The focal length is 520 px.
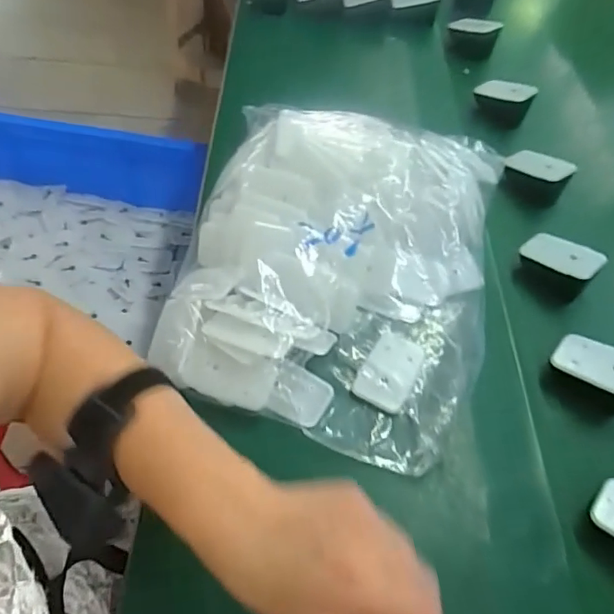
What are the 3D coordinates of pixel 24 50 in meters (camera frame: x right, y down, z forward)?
(-0.992, -0.900, 1.819)

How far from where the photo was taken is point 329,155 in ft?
1.537

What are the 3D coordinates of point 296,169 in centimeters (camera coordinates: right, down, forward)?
(-1.0, -12.7, 47.7)

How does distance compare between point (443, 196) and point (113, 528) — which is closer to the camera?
point (113, 528)

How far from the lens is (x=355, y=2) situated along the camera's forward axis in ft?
2.368

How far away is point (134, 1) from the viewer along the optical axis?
1869mm

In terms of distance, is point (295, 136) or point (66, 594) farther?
point (295, 136)

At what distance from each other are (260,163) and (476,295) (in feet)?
0.753

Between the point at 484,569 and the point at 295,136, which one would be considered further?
the point at 295,136

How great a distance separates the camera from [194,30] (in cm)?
164.8

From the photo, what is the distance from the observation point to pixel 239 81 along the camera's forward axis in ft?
2.597

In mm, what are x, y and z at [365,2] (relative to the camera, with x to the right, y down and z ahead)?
(82, -423, 719)

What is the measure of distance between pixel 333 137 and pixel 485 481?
31.6 cm

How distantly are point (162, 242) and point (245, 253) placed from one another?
39.8cm

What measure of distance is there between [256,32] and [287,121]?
0.363 m

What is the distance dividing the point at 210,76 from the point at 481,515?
159.1 centimetres

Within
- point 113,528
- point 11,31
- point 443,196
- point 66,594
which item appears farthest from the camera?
point 11,31

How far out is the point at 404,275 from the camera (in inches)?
18.08

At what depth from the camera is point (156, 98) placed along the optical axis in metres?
1.764

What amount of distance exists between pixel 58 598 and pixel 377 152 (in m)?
0.408

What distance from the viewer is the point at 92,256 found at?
768 millimetres

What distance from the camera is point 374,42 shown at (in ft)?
2.411

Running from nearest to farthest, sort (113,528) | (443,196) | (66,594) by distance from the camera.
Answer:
(113,528)
(66,594)
(443,196)
